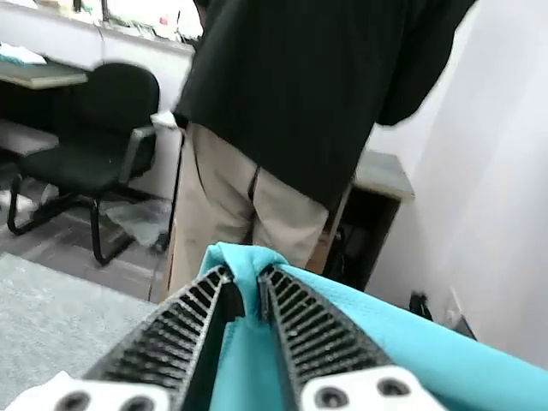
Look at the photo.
(1) In this picture, how far from the camera is pixel <96, 139>, in cm? Round it.
Solution: About 189 cm
(2) In this picture, how far from the camera is pixel <92, 312>, in cm? Round it.
Solution: About 65 cm
(3) In this picture, how far from the camera is pixel <422, 23>, in cm? Round it.
Solution: About 61 cm
